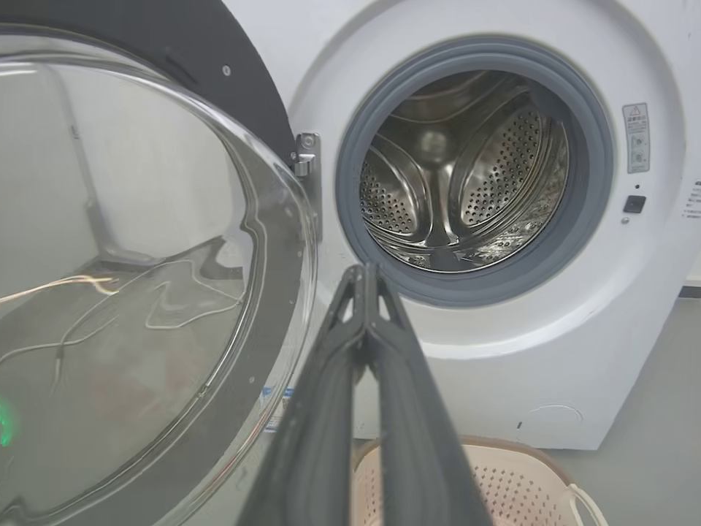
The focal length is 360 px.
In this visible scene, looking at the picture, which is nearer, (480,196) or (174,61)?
(174,61)

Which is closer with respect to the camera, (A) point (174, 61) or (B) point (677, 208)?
(A) point (174, 61)

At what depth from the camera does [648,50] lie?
0.336 meters

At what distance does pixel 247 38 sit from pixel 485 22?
0.242 meters

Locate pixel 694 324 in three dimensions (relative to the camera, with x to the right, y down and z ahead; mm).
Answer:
(1016, 183, 968)

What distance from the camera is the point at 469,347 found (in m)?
0.540

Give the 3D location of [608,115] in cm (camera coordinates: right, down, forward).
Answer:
(29.5, -16.9, 37.9)

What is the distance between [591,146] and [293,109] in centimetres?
35.2

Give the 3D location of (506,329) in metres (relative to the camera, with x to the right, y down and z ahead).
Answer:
(0.233, 0.101, 0.524)

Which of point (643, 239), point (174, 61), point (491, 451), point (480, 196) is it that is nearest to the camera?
point (174, 61)

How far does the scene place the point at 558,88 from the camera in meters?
0.369

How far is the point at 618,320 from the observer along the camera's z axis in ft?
1.571

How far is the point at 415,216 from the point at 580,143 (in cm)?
45.8

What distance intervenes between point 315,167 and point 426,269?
0.750 ft

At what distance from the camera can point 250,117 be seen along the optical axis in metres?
0.310

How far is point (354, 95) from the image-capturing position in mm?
406

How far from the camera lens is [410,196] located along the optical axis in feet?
2.705

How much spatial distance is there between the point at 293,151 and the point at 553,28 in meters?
0.302

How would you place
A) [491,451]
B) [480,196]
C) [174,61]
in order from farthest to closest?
[480,196] > [491,451] > [174,61]

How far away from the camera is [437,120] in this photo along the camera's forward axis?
74.1 centimetres

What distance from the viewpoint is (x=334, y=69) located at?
0.396 metres

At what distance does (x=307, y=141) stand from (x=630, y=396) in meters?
0.871
